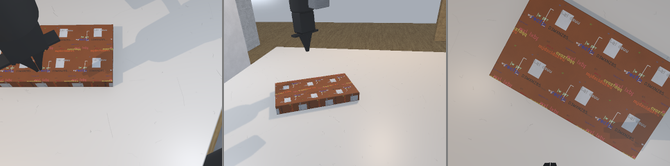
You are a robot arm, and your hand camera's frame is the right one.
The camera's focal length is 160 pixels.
estimated depth of the box at (586, 74): 8.3 inches
estimated depth of the surface at (597, 158): 9.7 inches
estimated depth of the surface at (632, 163): 9.7 inches
estimated depth of the surface at (588, 75): 8.3 inches
